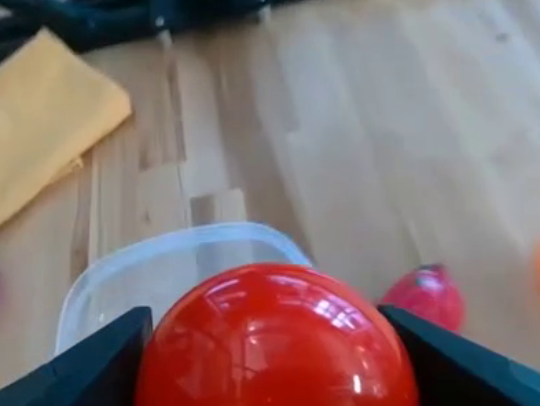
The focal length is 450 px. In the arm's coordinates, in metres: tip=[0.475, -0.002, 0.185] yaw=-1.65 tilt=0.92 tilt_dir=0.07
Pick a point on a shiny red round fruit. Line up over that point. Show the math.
Shiny red round fruit: pixel (279, 379)
Spot straight below the gripper: (268, 326)
Offset right in the image ≈ 0.004 m
Offset up in the image ≈ -0.022 m
Image right, in the arm's axes = (cos(yaw), sin(yaw)) = (cos(-1.65), sin(-1.65)) = (-0.079, -0.997)
Image up, in the arm's axes = (-sin(yaw), cos(yaw)) = (0.997, -0.079)
Move = offset right × image right + offset up × image up = 0.004 × (-0.079, -0.997) + (-0.022) × (0.997, -0.079) = (-0.022, -0.002) m
Target = tip + move = (0.475, -0.002) + (-0.022, -0.002) = (0.453, -0.004) m
Length of the move = √((-0.022)² + (-0.002)²) = 0.022 m
Lined up before the move (within 0.02 m)? 0.022 ≥ 0.02, so no
